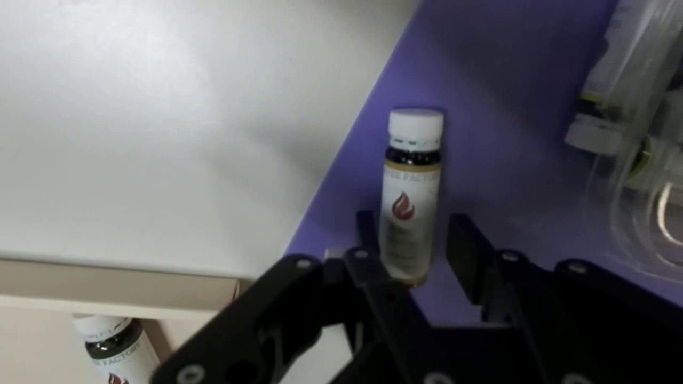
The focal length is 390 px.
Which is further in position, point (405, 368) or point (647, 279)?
point (647, 279)

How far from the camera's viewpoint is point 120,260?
185 millimetres

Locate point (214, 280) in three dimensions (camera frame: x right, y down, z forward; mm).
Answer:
(-63, 42, 191)

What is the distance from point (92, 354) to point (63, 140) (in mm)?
95

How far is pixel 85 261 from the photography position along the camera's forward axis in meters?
0.183

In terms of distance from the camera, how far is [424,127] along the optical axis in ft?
0.516

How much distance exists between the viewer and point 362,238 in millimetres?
142

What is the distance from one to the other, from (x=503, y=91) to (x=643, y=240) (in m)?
0.112

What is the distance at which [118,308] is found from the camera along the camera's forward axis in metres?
0.164

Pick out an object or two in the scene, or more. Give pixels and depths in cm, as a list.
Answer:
- purple mat [347,176]: 17.9 cm
- tray [117,286]: 17.4 cm

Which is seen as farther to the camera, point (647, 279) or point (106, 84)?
point (647, 279)

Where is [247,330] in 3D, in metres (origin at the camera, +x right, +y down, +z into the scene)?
(-0.022, 0.032, 0.091)

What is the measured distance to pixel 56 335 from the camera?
195 mm

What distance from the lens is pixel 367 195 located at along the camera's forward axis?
0.183 m

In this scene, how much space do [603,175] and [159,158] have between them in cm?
19.9

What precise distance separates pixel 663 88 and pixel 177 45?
190 mm

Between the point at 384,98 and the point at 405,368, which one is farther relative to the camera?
the point at 384,98

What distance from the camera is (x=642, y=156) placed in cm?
16.3
